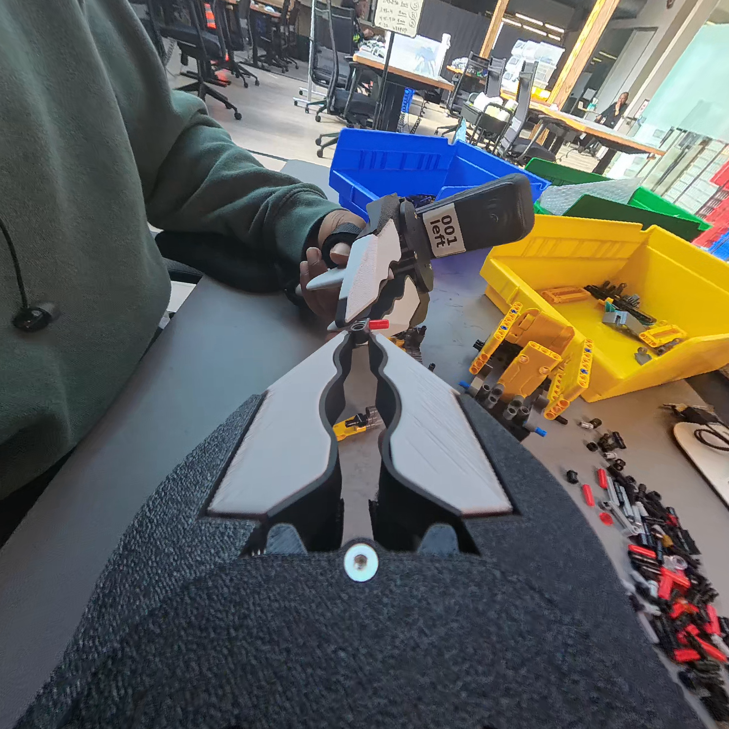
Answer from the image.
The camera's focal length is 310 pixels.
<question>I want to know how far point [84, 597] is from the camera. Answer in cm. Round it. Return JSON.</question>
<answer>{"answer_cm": 14}</answer>
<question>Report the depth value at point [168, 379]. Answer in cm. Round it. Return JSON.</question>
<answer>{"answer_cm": 23}</answer>
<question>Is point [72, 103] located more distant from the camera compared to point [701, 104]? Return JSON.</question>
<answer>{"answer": false}</answer>
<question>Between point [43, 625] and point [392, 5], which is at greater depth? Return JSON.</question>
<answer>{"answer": "point [392, 5]"}</answer>
